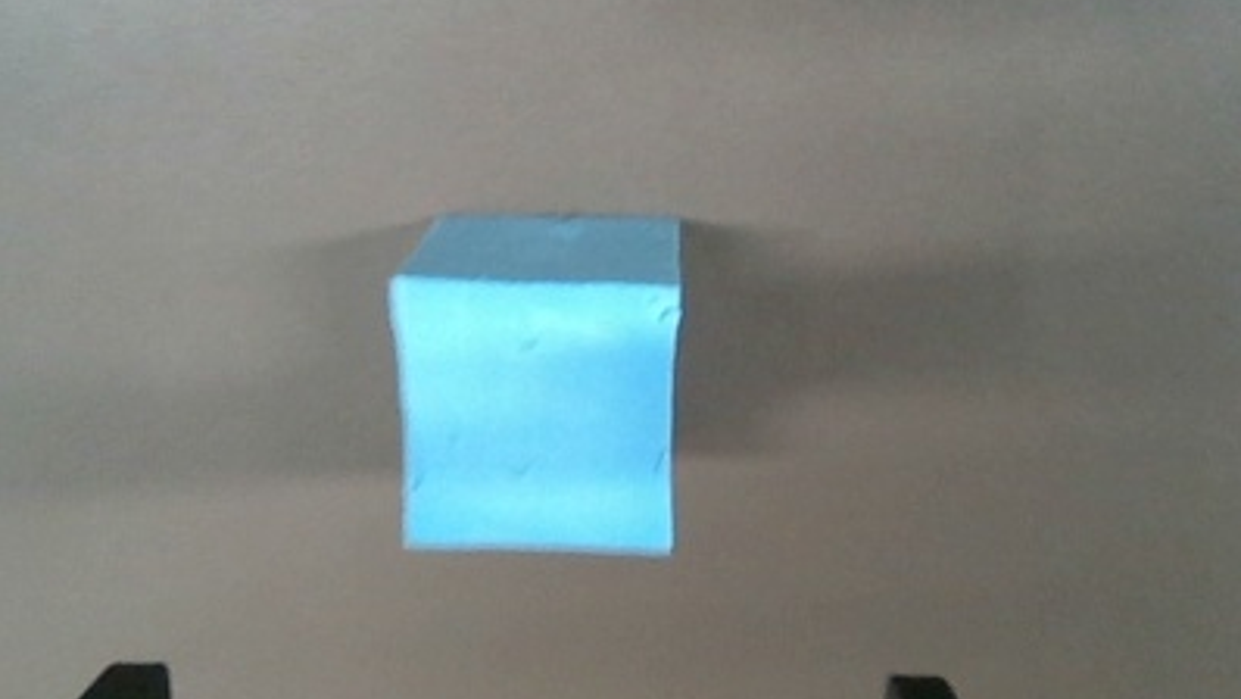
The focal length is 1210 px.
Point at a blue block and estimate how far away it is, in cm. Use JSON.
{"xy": [537, 385], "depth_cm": 25.0}
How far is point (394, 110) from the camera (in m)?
0.296
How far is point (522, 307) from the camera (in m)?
0.247
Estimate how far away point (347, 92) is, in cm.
29.5
